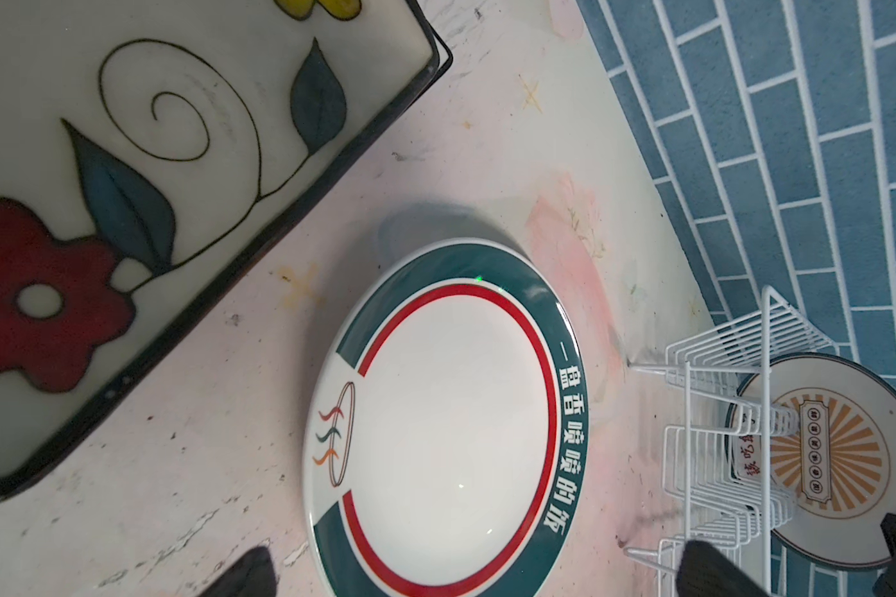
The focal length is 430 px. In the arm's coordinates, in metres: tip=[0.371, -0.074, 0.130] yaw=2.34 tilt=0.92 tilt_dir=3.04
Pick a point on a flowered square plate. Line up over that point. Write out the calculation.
Flowered square plate: at (147, 59)
Going straight down, the gripper lands at: (262, 464)
Gap right in the image: about -0.049 m
Gap up in the image: about 0.125 m
Image right, in the arm's axes = (cos(yaw), sin(yaw)) = (cos(2.34), sin(2.34)) = (-0.696, 0.718)
Image up, in the arm's axes = (-sin(yaw), cos(yaw)) = (-0.718, -0.696)
Move = gap right * image right + gap up * image up = -0.049 * (-0.696, 0.718) + 0.125 * (-0.718, -0.696) = (-0.056, -0.122) m
Target = tip + move = (0.371, -0.074) + (-0.056, -0.122) = (0.315, -0.196) m
Length of the move = sqrt((-0.056)^2 + (-0.122)^2) = 0.134 m
Lined up before the move (within 0.02 m)? 0.134 >= 0.02, so no
